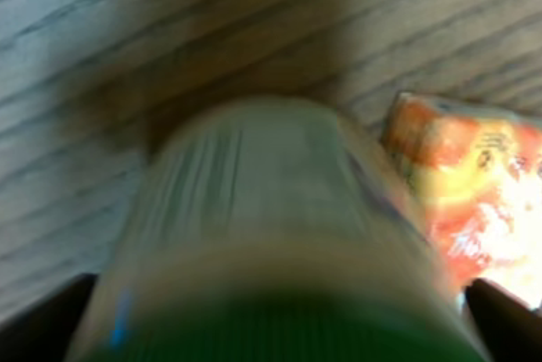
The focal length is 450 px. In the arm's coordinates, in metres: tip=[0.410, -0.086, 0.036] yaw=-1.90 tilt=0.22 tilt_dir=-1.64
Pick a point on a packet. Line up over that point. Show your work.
Packet: at (501, 172)
Spot straight below the gripper: (259, 204)
Gap right in the picture ≈ 0.059 m
Gap up in the picture ≈ 0.017 m
Picture right, in the arm's axes = (cos(yaw), sin(yaw)) = (cos(-1.90), sin(-1.90)) = (-0.323, -0.946)
Picture up, in the arm's axes = (-sin(yaw), cos(yaw)) = (0.946, -0.323)
Move = gap right * picture right + gap up * picture up = 0.059 * (-0.323, -0.946) + 0.017 * (0.946, -0.323) = (-0.003, -0.061) m
New position = tip + move = (0.410, -0.086) + (-0.003, -0.061) = (0.407, -0.147) m
Distance to move = sqrt((-0.003)^2 + (-0.061)^2) = 0.061 m
Lined up already (within 0.02 m)? 0.061 >= 0.02, so no
